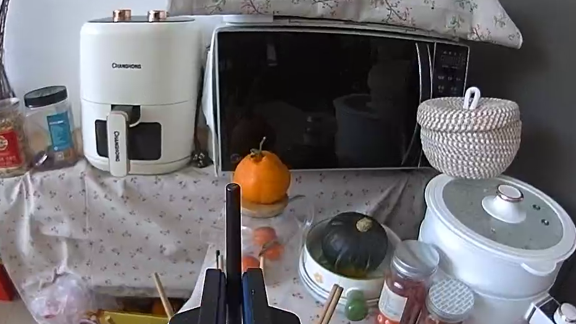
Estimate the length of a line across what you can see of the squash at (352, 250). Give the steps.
True size ≈ 9.0 cm
Endpoints: (344, 275), (365, 214)
Apparent size = sqrt((365 - 344)^2 + (275 - 214)^2) = 65 px
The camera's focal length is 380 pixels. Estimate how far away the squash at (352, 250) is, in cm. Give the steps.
Depth = focal length * true size / apparent size = 380 * 9.0 / 65 = 52.6 cm
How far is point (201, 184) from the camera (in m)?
0.703
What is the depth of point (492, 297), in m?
0.360
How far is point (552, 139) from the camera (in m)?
0.526
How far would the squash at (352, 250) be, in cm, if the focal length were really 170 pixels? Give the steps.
Depth = focal length * true size / apparent size = 170 * 9.0 / 65 = 23.5 cm
